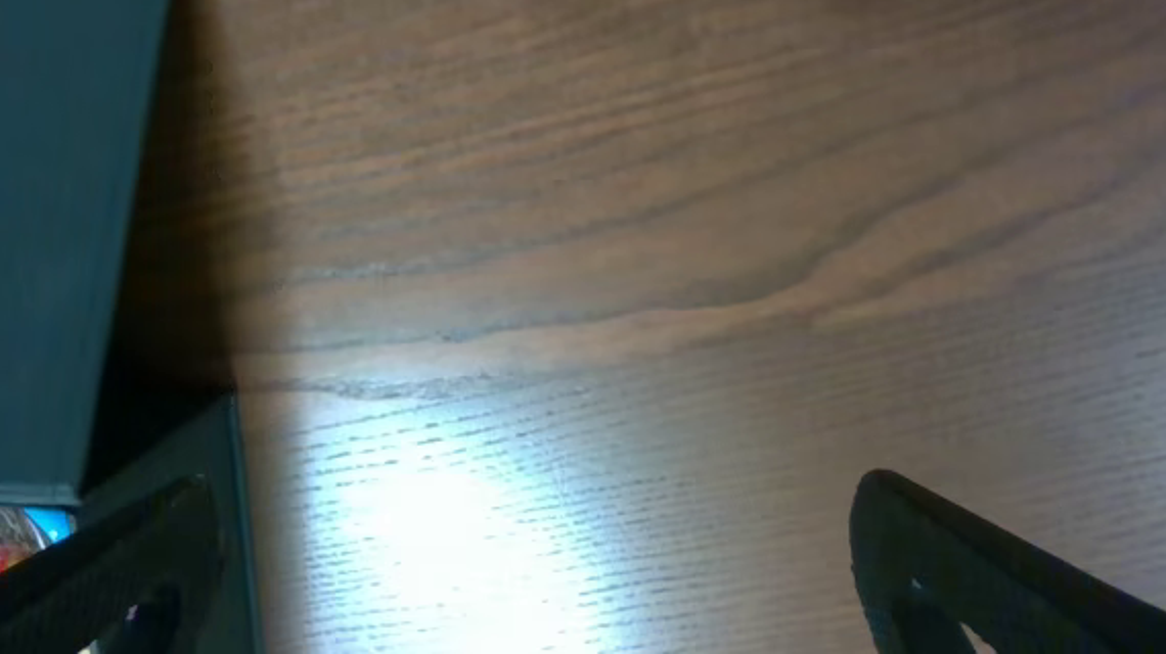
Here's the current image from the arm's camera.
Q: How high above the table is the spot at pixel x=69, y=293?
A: Roughly 58 millimeters.
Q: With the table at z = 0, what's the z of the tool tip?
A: Roughly 137 millimeters.
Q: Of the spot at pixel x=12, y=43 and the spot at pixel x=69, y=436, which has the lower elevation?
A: The spot at pixel x=12, y=43.
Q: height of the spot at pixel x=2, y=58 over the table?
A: Roughly 34 millimeters.
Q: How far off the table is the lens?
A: Roughly 222 millimeters.
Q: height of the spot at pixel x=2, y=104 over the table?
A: Roughly 40 millimeters.
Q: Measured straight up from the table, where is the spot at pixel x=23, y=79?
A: Roughly 36 millimeters.
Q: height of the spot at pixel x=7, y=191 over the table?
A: Roughly 49 millimeters.
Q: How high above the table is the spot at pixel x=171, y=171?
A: Roughly 0 millimeters.
